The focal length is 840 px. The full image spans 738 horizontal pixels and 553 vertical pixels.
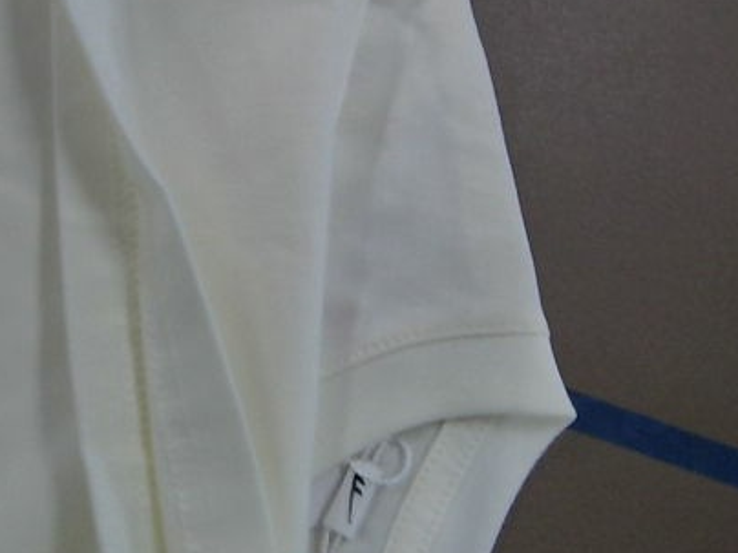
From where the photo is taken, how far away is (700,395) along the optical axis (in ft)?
0.77

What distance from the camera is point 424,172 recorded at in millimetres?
214

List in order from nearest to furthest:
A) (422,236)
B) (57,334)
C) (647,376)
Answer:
(57,334) < (422,236) < (647,376)

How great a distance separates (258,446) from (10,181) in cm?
8.5

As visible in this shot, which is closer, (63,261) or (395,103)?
(63,261)

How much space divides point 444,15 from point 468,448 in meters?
0.11

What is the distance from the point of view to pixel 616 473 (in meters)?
0.23

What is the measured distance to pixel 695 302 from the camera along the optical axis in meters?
0.24

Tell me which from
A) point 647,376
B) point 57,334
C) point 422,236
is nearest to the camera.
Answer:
point 57,334

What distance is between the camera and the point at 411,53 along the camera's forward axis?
0.705ft

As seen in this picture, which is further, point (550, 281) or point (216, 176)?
point (550, 281)

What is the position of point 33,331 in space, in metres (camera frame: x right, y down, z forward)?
(-0.077, 0.013, 0.190)

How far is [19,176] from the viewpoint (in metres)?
0.19

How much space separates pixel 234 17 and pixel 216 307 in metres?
0.07

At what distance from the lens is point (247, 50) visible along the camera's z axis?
0.658 feet

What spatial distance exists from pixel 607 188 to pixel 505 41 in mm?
49

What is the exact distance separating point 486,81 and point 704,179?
0.230 feet

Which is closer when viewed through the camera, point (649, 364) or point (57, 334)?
point (57, 334)

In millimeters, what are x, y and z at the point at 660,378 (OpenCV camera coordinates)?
(78, 27, 233)

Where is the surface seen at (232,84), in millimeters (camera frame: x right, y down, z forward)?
(-33, -46, 199)

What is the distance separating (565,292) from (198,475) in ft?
0.35

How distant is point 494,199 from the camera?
217 millimetres

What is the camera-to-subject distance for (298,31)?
0.666 ft
